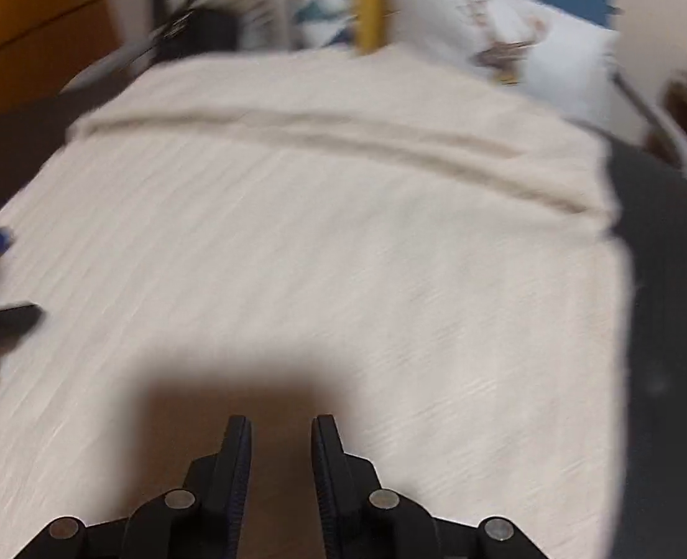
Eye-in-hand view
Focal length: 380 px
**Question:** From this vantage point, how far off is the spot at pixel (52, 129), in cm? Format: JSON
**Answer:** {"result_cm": 37.5}

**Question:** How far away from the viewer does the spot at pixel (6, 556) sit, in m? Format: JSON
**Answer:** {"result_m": 0.077}

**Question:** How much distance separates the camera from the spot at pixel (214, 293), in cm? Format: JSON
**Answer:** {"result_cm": 16.2}

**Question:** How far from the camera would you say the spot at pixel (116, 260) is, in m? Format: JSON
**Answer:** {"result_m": 0.176}

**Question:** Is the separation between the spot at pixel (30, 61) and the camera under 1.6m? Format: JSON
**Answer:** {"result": true}

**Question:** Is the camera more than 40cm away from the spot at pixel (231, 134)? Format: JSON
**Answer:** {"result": false}

